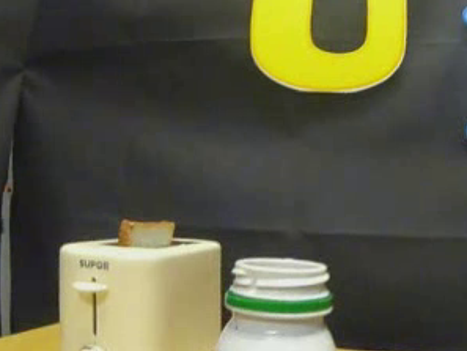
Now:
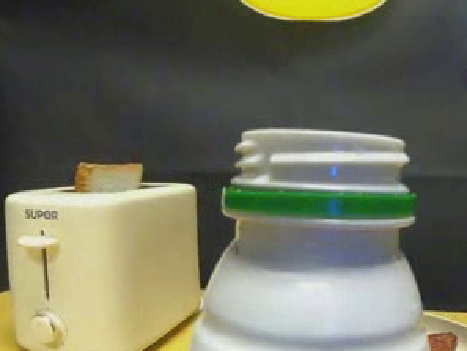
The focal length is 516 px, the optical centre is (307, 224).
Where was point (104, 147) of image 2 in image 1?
[134, 201]
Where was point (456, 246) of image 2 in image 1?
[450, 300]
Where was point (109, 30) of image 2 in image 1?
[141, 92]
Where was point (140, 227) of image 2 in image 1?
[175, 278]
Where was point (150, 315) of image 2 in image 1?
out of view
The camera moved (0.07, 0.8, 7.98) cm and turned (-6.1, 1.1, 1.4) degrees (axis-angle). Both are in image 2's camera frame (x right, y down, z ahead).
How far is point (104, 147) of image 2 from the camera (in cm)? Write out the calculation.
In image 1: (134, 201)
Lens distortion: too large to triangulate
Depth by eye ≈ 74.1 cm
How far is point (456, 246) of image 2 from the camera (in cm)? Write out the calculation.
In image 1: (450, 300)
Lens distortion: too large to triangulate
Depth by eye ≈ 73.5 cm
